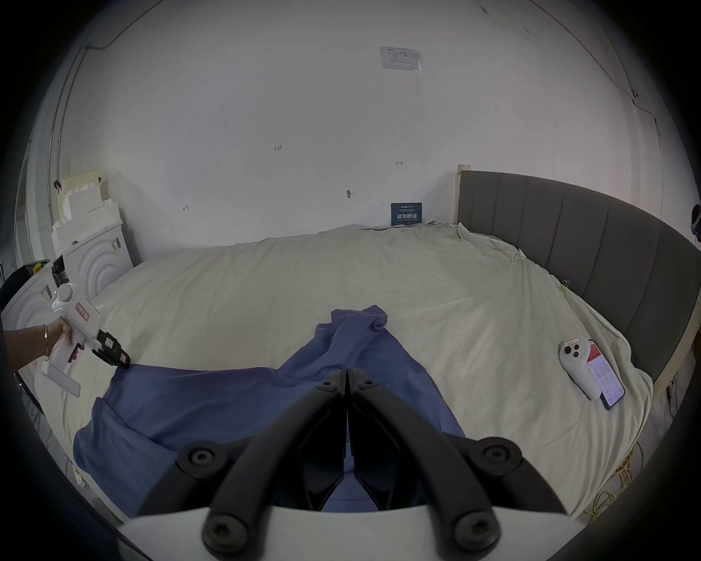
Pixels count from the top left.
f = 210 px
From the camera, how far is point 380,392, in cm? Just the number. 7.9
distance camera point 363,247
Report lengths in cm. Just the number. 73.9
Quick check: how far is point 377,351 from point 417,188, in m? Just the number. 0.972
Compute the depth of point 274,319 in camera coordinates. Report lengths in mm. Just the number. 406
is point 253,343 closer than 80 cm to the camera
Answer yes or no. yes
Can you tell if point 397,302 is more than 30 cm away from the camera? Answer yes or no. yes
